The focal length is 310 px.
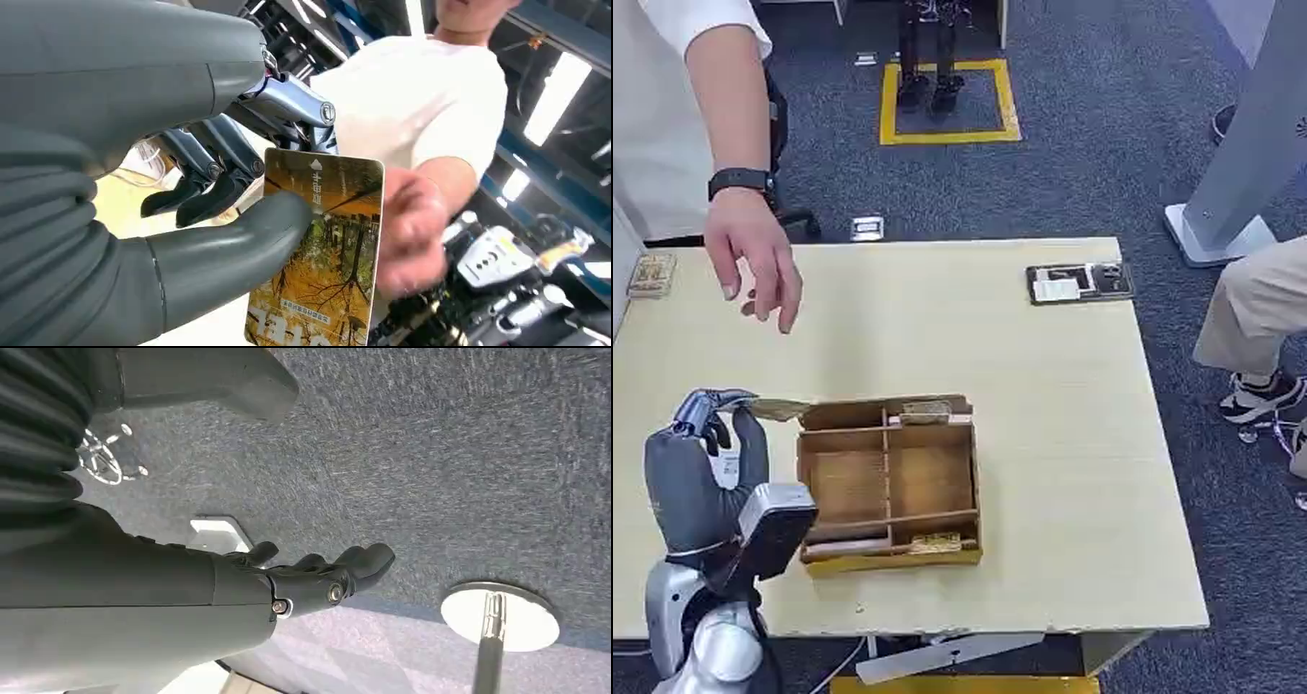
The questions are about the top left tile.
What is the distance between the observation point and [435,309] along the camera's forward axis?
2.060 m

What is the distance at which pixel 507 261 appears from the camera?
1.808 m

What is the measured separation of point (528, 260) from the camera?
1.781 metres

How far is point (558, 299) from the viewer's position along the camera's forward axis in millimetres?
1636

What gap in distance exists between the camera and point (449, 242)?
2.177 meters

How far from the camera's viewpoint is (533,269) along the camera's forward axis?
5.844 ft

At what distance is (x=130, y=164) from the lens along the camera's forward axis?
535 millimetres
